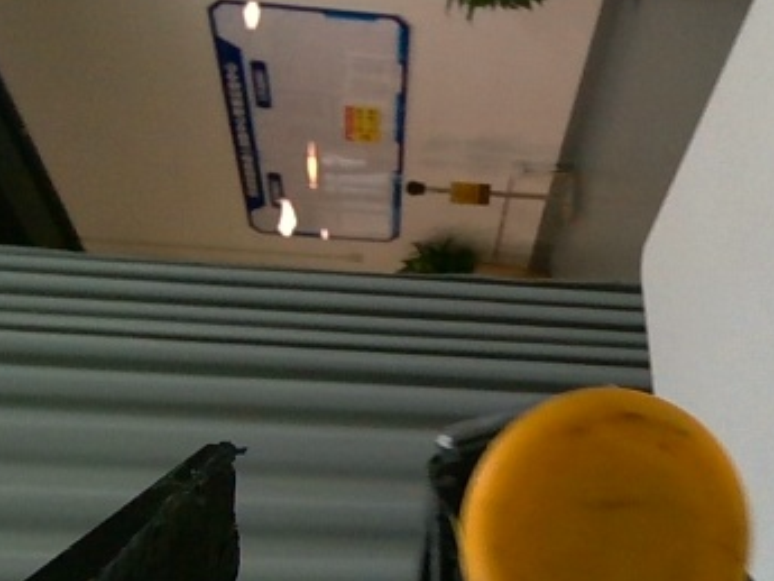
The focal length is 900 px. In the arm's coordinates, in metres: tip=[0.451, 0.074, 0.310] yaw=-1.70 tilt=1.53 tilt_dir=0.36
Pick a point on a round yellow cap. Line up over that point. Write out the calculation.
Round yellow cap: pixel (606, 537)
Spot straight below the gripper: right of the picture
Offset right in the picture ≈ -0.027 m
Offset up in the picture ≈ 0.000 m
Picture right, in the arm's axes = (cos(yaw), sin(yaw)) = (cos(-1.70), sin(-1.70)) = (-0.129, -0.992)
Picture up, in the arm's axes = (-sin(yaw), cos(yaw)) = (0.992, -0.129)
Move = offset right · picture right + offset up · picture up = -0.027 · (-0.129, -0.992) + 0.000 · (0.992, -0.129) = (0.003, 0.027) m
New position = tip + move = (0.451, 0.074) + (0.003, 0.027) = (0.454, 0.101) m
Distance to move = √(0.003² + 0.027²) = 0.027 m
Lined up before moving (within 0.02 m)? 0.027 ≥ 0.02, so no
